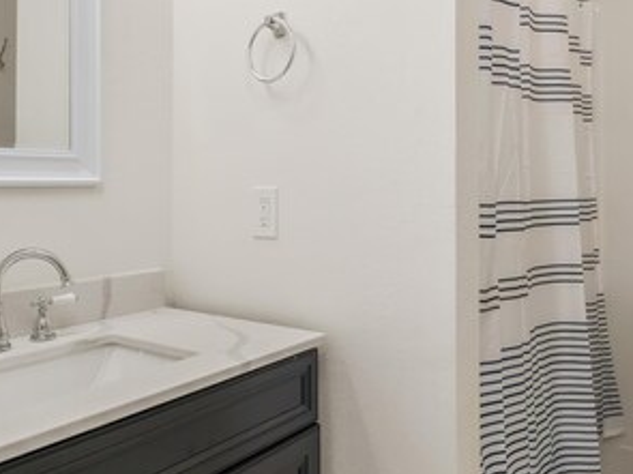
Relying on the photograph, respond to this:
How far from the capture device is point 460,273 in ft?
4.09

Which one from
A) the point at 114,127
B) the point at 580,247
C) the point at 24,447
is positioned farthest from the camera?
the point at 580,247

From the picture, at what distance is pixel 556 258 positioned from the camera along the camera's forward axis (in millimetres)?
2007

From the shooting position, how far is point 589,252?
7.74 feet

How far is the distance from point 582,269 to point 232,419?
55.4 inches

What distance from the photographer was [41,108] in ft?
4.68

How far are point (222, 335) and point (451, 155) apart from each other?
62 centimetres

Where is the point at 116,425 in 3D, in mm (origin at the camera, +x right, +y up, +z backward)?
(-297, -279, -965)

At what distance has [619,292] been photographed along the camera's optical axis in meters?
2.56

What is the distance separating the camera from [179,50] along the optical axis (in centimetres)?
166

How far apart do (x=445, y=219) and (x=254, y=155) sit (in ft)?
1.70

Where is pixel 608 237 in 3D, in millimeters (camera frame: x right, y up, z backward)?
(1205, 4, -2583)

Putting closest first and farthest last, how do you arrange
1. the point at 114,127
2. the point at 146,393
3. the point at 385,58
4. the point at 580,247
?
the point at 146,393 < the point at 385,58 < the point at 114,127 < the point at 580,247

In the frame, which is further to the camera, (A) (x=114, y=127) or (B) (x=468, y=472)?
(A) (x=114, y=127)

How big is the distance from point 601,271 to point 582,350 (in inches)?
26.5

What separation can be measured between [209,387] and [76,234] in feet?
1.99

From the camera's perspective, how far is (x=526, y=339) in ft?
5.95

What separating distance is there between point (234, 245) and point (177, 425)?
0.59m

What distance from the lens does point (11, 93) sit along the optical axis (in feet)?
4.52

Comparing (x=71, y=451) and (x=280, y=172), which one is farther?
(x=280, y=172)

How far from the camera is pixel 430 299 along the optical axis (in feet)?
4.17

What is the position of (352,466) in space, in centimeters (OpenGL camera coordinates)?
(8, -49, -139)

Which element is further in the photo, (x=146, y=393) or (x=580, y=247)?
(x=580, y=247)
